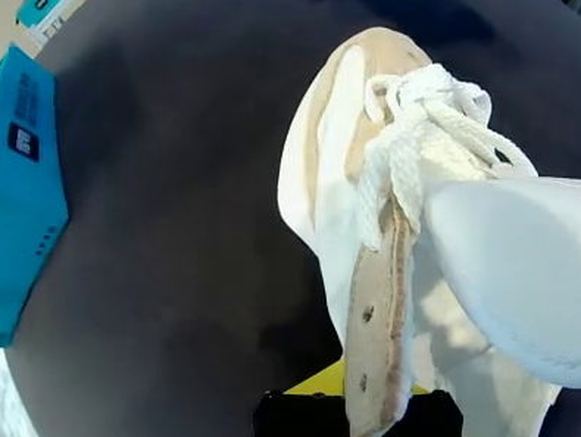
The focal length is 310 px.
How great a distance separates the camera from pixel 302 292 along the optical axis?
0.698 feet

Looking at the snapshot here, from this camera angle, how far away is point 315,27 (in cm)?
27.0

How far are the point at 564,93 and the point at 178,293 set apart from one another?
389mm

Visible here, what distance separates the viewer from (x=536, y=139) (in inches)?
7.45

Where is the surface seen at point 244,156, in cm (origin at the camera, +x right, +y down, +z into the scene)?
(-3.8, -5.0, 25.0)

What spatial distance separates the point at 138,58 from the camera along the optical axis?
337 mm

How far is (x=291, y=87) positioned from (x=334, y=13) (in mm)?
105

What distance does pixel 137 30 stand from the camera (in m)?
0.364

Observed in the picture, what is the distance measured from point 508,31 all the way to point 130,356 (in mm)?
485

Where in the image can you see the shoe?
[375,193]

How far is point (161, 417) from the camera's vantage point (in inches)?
8.73

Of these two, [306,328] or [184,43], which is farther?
[184,43]

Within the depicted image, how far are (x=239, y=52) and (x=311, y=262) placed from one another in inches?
8.82

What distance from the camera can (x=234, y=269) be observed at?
230mm

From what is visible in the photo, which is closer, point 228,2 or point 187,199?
point 187,199

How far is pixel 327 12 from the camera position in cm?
27.2

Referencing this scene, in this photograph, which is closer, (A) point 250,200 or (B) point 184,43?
(A) point 250,200

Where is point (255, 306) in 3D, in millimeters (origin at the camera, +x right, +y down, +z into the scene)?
(-27, 63, 220)
